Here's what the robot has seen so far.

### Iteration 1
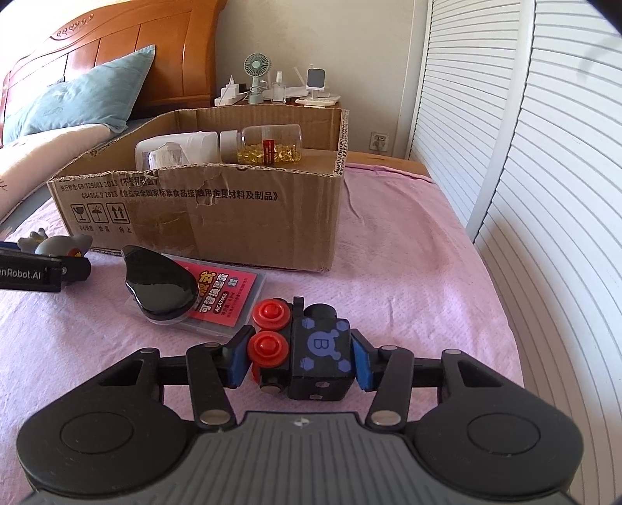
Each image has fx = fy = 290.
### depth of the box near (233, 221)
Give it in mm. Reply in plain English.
183 mm.

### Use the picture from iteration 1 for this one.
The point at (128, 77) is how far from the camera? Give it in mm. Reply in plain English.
Roughly 787 mm.


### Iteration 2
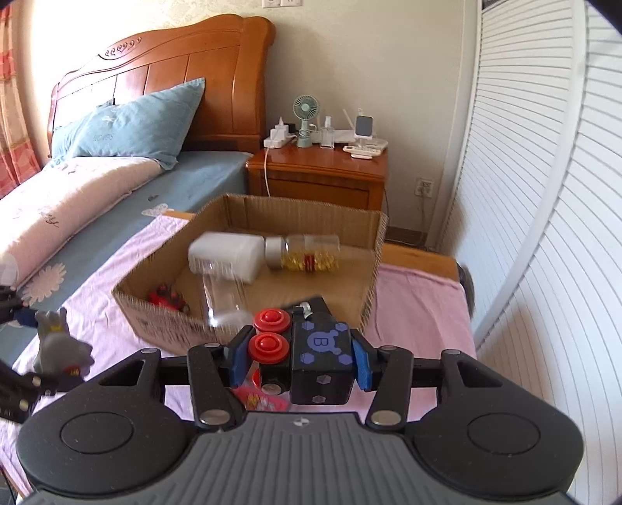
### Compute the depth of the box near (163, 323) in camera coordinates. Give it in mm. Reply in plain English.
250 mm from the camera.

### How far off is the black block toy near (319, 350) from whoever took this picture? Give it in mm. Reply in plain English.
Close to 118 mm.

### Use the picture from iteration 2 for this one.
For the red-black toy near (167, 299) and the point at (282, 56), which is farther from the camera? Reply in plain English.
Probably the point at (282, 56).

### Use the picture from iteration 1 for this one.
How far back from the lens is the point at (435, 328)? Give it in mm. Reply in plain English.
173 mm, roughly.

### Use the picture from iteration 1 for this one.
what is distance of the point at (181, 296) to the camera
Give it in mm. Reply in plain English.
Looks like 160 mm.

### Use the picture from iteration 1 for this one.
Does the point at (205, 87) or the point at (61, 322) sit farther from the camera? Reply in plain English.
The more distant is the point at (205, 87).

